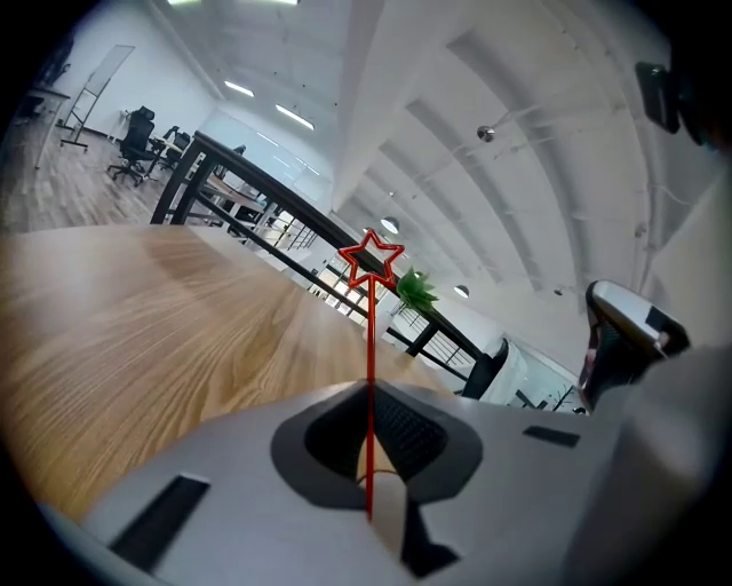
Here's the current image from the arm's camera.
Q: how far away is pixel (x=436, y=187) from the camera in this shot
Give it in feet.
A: 11.2
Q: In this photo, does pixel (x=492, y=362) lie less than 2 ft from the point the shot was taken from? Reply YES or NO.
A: NO
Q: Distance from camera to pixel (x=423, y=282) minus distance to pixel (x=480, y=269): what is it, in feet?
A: -14.5
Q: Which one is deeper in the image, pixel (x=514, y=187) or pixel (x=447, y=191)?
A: pixel (x=447, y=191)
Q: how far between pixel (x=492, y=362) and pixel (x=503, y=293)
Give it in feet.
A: 16.8
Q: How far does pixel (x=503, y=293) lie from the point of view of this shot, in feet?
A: 14.8
